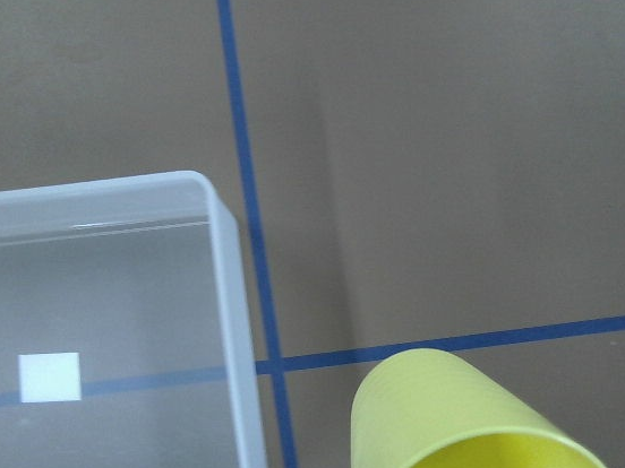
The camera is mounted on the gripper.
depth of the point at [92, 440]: 39.0 cm
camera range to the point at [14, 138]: 41.1 cm
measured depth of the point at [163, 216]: 39.7 cm
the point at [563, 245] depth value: 38.3 cm
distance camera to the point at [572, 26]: 39.5 cm
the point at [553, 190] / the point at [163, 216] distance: 29.0 cm
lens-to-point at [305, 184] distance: 39.6 cm
